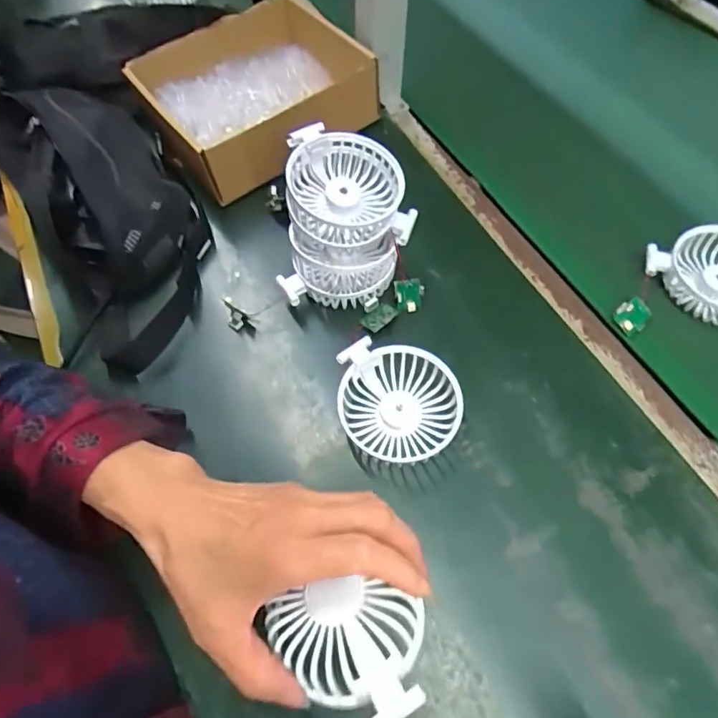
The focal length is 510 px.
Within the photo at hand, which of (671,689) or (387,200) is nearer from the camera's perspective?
(671,689)

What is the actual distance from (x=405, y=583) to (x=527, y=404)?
0.607 ft

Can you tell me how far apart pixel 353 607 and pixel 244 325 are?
25.3 centimetres

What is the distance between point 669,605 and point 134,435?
36.0 centimetres

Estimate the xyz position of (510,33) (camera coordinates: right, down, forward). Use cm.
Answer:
(24.7, -53.1, 82.1)

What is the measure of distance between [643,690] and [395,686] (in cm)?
16.6

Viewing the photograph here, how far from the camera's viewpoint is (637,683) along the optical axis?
32.4cm

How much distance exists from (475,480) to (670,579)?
0.134 meters

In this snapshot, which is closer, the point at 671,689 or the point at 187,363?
the point at 671,689

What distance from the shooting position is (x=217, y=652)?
10.26 inches

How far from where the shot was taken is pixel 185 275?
47.0cm

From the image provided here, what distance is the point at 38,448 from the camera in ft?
0.992

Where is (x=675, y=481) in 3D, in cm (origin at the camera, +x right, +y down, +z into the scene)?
(22.4, 8.6, 37.7)

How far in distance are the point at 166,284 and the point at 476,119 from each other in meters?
0.814

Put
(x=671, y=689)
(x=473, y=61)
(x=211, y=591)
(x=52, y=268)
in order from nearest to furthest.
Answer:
(x=211, y=591)
(x=671, y=689)
(x=52, y=268)
(x=473, y=61)

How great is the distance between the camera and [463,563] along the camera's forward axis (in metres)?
0.362

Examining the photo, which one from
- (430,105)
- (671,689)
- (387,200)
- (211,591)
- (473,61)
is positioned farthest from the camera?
(430,105)

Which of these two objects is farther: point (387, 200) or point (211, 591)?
point (387, 200)

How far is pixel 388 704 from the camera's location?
260mm

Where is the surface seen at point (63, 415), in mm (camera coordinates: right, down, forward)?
(-186, 35, 320)

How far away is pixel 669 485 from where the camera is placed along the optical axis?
376 mm

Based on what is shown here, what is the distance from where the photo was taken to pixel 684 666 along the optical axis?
1.070 feet

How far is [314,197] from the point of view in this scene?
0.404 meters
